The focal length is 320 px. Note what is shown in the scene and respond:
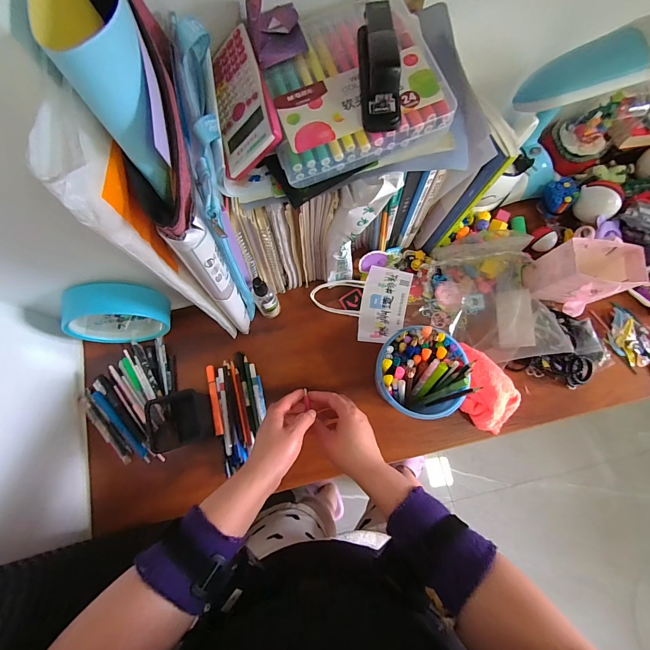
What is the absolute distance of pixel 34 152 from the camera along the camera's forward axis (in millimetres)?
200

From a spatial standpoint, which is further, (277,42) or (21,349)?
(21,349)

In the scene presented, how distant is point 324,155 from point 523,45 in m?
0.431

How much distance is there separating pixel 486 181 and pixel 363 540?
0.562 m

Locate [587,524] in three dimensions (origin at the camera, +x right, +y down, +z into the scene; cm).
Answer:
(94.1, 71.7, 116.5)

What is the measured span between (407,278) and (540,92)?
0.304 meters

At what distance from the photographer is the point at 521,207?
67.8 cm

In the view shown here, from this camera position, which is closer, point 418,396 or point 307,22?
point 307,22

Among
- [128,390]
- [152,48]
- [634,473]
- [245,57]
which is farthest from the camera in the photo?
[634,473]

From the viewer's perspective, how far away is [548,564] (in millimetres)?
1143

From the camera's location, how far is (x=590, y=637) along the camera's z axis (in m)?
1.048

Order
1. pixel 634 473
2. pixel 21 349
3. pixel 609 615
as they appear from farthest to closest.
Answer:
1. pixel 634 473
2. pixel 609 615
3. pixel 21 349

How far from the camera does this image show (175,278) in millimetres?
355

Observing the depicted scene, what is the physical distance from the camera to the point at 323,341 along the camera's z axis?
61.8 cm

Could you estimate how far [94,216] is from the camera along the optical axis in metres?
0.240

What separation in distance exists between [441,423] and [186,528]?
0.424 meters

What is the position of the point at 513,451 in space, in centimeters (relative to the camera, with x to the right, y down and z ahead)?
(75.4, 50.6, 129.5)

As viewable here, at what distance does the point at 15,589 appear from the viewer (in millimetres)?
303

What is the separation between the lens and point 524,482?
1261mm

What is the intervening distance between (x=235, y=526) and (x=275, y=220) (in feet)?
1.126

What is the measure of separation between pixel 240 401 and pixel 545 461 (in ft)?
4.273

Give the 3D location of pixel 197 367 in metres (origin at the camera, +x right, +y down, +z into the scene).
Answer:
(-0.237, 0.079, 0.602)
